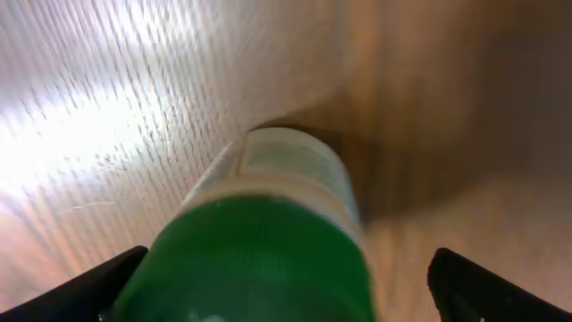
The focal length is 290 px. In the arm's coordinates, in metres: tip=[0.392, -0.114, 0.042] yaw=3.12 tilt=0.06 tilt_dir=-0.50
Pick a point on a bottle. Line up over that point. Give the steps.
Bottle: at (267, 233)
Going straight down, the gripper lands at: (291, 187)
Gap right in the image ~ -0.003 m
Gap up in the image ~ 0.026 m (measured in the arm's xy plane; from this camera angle, the point appears below the landing spot)
Image right, in the arm's axes = (cos(yaw), sin(yaw)) = (cos(3.12), sin(3.12)) = (-1.000, 0.022)
Image up, in the arm's axes = (-sin(yaw), cos(yaw)) = (-0.022, -1.000)
Move = gap right * image right + gap up * image up = -0.003 * (-1.000, 0.022) + 0.026 * (-0.022, -1.000) = (0.002, -0.026) m
Target = tip + move = (0.392, -0.114) + (0.002, -0.026) = (0.394, -0.140) m
Length of the move = sqrt(0.002**2 + (-0.026)**2) = 0.026 m
Already lined up (within 0.02 m)? 0.026 >= 0.02, so no
